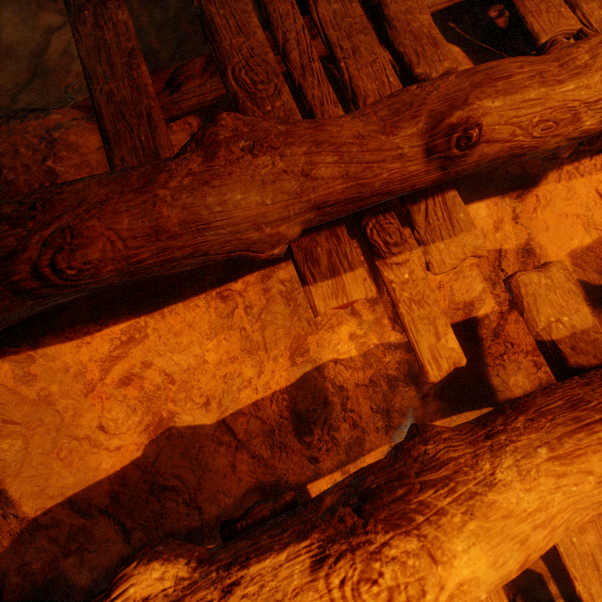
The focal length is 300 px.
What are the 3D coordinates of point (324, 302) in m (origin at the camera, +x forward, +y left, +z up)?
(1.10, -0.08, -0.01)

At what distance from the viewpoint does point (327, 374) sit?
1.57m

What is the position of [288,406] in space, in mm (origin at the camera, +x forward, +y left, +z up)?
(1521, 64, -535)

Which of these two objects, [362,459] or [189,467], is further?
[362,459]

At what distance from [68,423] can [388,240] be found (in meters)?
1.48

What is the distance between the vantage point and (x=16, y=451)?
1152mm

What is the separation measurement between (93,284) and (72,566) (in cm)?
122

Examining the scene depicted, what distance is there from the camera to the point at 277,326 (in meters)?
1.49

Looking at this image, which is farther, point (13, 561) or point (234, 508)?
point (234, 508)

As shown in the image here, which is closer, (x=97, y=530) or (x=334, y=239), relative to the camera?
(x=334, y=239)

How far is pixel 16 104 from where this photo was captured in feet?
5.70

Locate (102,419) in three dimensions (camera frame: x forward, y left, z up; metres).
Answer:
(1.27, 0.84, -0.50)

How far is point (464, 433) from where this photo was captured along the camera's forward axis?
89cm

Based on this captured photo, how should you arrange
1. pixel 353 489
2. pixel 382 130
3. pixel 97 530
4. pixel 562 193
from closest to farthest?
1. pixel 353 489
2. pixel 382 130
3. pixel 97 530
4. pixel 562 193

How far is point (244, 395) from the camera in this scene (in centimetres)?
147

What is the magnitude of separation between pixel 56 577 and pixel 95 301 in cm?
106

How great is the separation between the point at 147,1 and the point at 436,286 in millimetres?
2667

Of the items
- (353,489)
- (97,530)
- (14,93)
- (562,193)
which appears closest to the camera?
(353,489)

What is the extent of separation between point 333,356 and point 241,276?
0.62 meters

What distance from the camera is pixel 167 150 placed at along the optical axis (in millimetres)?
1172

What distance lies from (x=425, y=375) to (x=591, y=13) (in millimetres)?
2014

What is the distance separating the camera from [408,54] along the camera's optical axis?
135 cm

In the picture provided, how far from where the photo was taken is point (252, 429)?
147 cm
